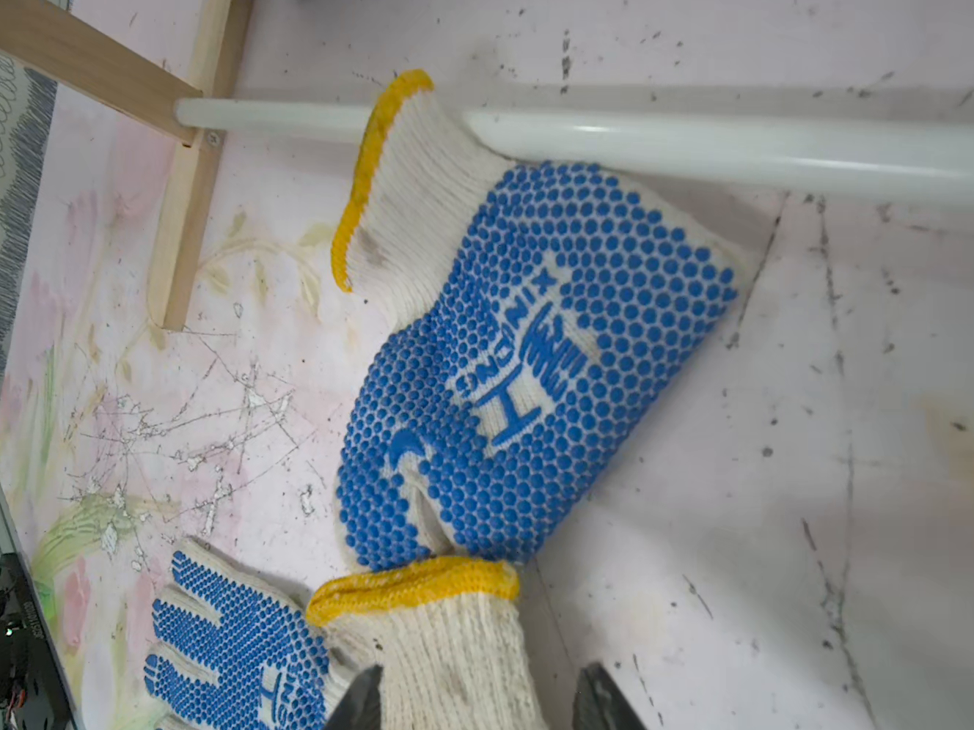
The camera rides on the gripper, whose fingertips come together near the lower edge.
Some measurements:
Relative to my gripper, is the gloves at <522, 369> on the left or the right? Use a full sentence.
To grasp the gloves at <522, 369>, the jaws have to slide right.
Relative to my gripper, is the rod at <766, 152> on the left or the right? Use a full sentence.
To grasp the rod at <766, 152>, the jaws have to slide right.
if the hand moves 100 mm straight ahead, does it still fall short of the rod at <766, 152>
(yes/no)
No
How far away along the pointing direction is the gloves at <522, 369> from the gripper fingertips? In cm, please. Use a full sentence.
The gloves at <522, 369> lies ahead of the gripper tips, along the gripper axis, by 6.7 cm.
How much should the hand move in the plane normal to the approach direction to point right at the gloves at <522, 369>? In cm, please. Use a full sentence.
In the gripper's frame, pointing the fingers straight at the gloves at <522, 369> calls for a shift of 1.3 cm to the right and 3.7 cm up.
